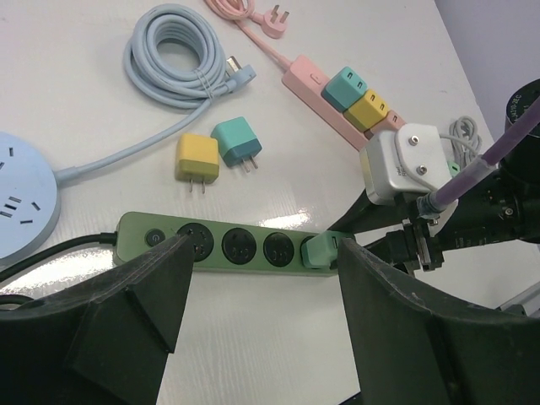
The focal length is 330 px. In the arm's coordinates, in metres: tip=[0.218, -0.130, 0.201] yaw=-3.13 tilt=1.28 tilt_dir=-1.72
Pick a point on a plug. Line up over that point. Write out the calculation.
Plug: at (197, 156)
Where the gripper would land: (170, 284)
Gap right in the image ≈ 0.006 m
Gap up in the image ≈ 0.125 m
Image right, in the arm's axes = (cos(yaw), sin(yaw)) = (cos(-3.13), sin(-3.13)) = (-1.000, -0.012)
Image up, in the arm's axes = (-sin(yaw), cos(yaw)) = (0.012, -1.000)
Move = gap right * image right + gap up * image up = 0.006 * (-1.000, -0.012) + 0.125 * (0.012, -1.000) = (-0.005, -0.125) m
New position = tip + move = (0.218, -0.130) + (-0.005, -0.125) = (0.213, -0.255) m
Length of the move = sqrt((-0.005)^2 + (-0.125)^2) = 0.125 m
Lined up already (within 0.02 m)? 0.125 >= 0.02, so no
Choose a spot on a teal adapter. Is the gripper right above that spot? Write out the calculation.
Teal adapter: at (319, 251)
Where the gripper would land: (170, 284)
Gap right in the image ≈ 0.129 m
Gap up in the image ≈ 0.037 m
Image right, in the arm's axes = (cos(yaw), sin(yaw)) = (cos(-3.13), sin(-3.13)) = (-1.000, -0.012)
Image up, in the arm's axes = (-sin(yaw), cos(yaw)) = (0.012, -1.000)
Move = gap right * image right + gap up * image up = 0.129 * (-1.000, -0.012) + 0.037 * (0.012, -1.000) = (-0.129, -0.039) m
New position = tip + move = (0.218, -0.130) + (-0.129, -0.039) = (0.089, -0.169) m
Length of the move = sqrt((-0.129)^2 + (-0.039)^2) = 0.135 m
Lined up (within 0.02 m)? 0.135 >= 0.02, so no
